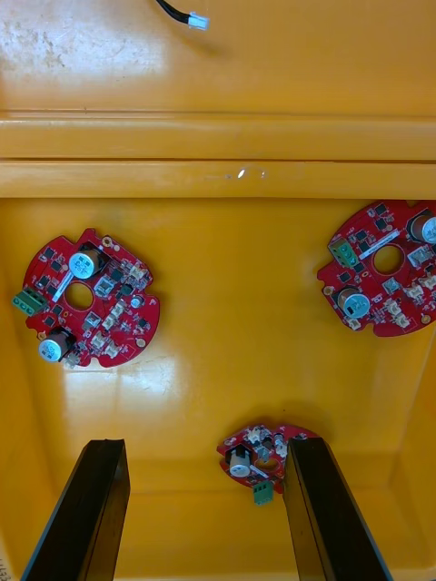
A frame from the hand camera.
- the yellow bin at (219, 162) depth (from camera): 5.8 in.
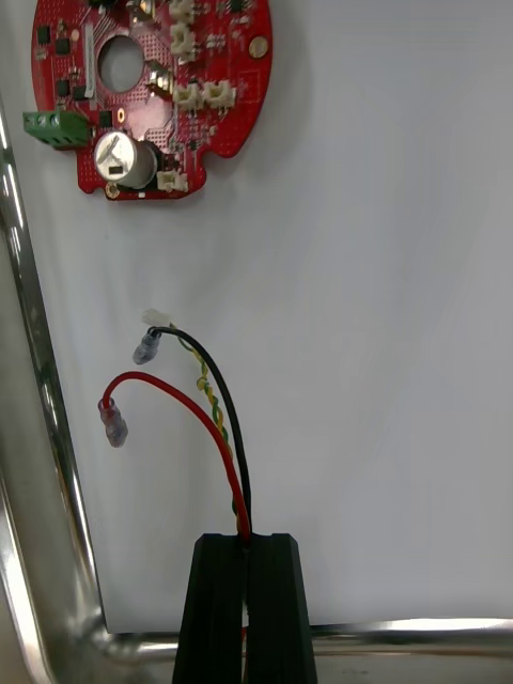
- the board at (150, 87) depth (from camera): 5.6 in.
